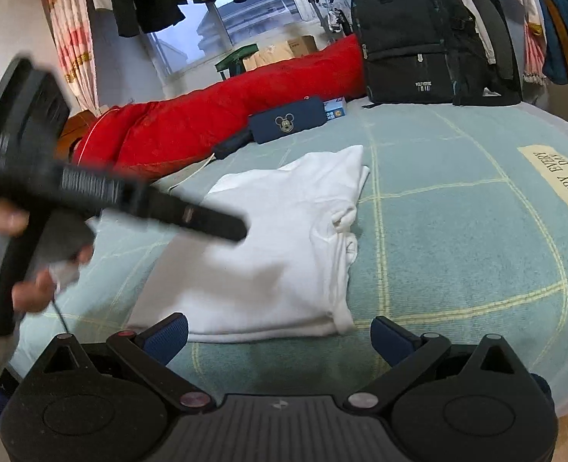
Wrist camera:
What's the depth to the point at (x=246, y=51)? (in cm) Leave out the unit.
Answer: 173.6
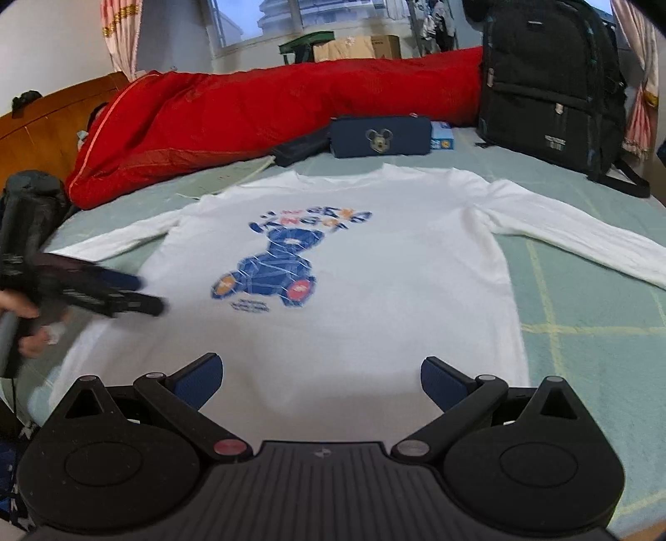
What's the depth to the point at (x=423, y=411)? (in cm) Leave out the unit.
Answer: 16.4
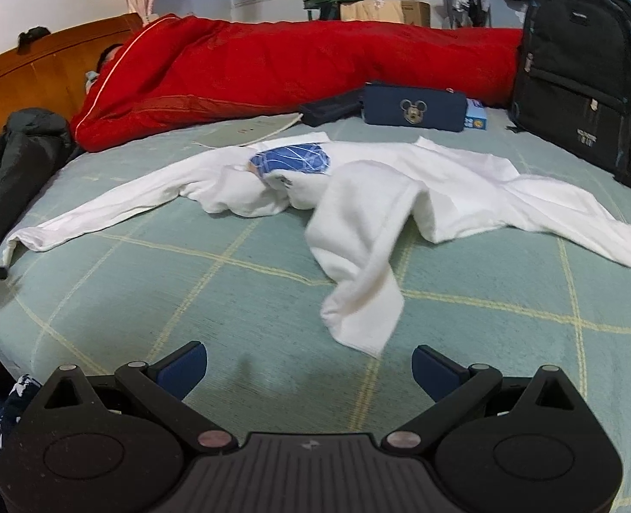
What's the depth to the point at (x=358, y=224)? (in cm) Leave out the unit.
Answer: 20.4
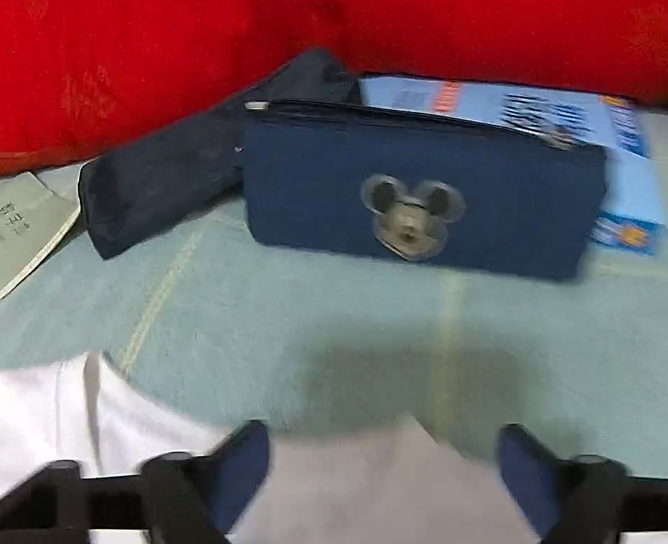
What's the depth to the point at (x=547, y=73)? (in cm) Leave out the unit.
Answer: 36.4
